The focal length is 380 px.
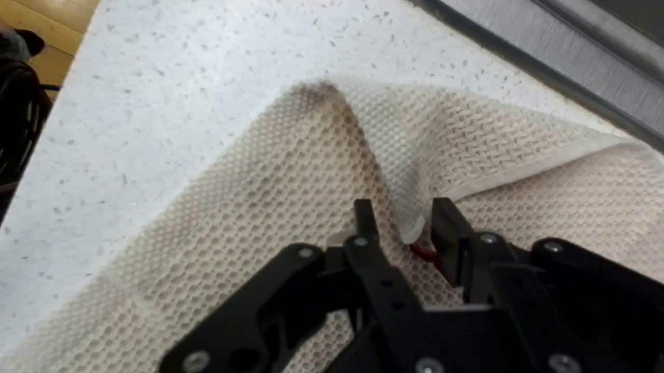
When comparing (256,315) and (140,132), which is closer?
(256,315)

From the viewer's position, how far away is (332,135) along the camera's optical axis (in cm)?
17.0

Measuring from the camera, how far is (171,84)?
0.165 meters

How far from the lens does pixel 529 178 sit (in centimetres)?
18.4

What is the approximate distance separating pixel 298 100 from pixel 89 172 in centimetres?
9.6

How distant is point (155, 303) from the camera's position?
0.541 feet

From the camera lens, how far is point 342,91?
0.541 feet

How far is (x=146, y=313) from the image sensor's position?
165mm

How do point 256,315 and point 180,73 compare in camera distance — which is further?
point 180,73

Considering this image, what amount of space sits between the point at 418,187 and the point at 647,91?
13.6 centimetres

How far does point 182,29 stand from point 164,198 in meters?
0.074

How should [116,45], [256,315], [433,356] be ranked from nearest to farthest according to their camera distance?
[433,356] → [256,315] → [116,45]

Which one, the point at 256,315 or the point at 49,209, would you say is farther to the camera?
the point at 49,209

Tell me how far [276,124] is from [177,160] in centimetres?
4.7

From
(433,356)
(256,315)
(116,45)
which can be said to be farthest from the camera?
(116,45)

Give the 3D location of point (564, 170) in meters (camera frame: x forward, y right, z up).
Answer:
(0.186, 0.113, 0.006)

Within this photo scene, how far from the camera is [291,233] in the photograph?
0.171 metres

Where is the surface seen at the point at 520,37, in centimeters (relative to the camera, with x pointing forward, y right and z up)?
(18.4, 9.0, 7.1)

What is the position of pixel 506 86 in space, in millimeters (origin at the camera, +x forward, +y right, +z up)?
(189, 85, 48)

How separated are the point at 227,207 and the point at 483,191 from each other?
4.75 inches

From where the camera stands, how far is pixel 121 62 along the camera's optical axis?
16.1cm

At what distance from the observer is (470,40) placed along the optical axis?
7.20 inches

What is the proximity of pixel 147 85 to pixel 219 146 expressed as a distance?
0.129 feet
